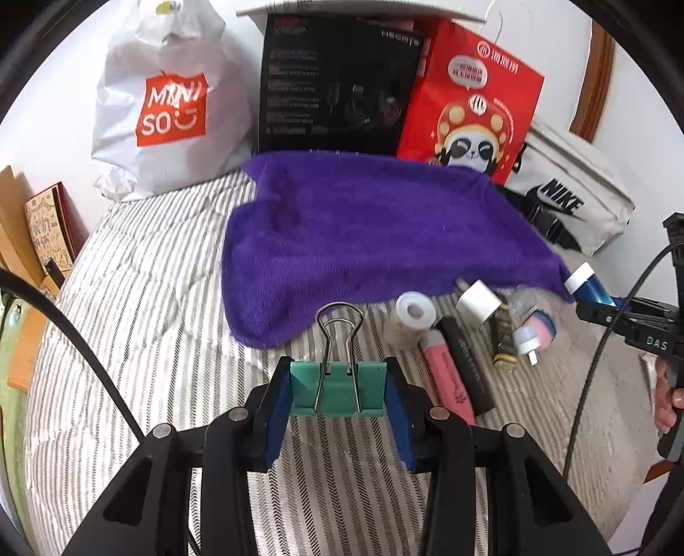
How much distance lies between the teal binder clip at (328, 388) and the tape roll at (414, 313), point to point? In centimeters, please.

9.1 centimeters

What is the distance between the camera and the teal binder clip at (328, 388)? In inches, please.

4.2 inches

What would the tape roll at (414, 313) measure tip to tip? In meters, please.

0.041 meters

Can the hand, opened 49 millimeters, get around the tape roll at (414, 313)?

yes

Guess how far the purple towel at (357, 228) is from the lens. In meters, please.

0.253 meters

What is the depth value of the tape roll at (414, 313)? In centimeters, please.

17.3 centimeters

